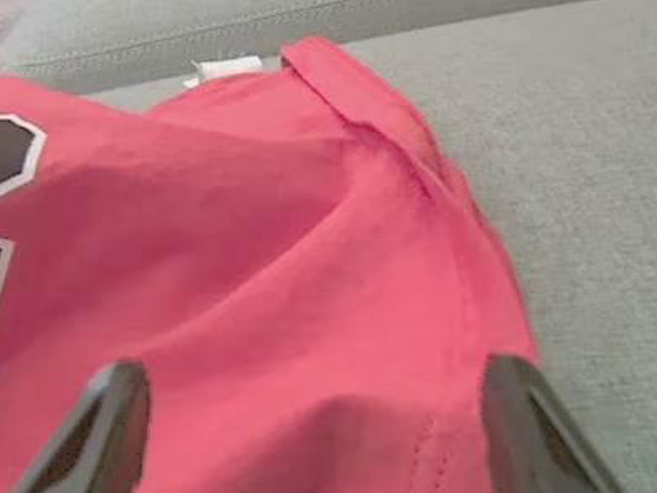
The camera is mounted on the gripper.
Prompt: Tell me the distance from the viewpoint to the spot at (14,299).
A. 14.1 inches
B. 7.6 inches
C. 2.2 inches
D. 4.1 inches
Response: B

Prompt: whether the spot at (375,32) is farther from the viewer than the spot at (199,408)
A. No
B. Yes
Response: B

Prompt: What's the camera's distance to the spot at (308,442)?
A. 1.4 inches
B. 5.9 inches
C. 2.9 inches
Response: B

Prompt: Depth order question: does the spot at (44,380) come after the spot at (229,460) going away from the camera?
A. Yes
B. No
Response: A

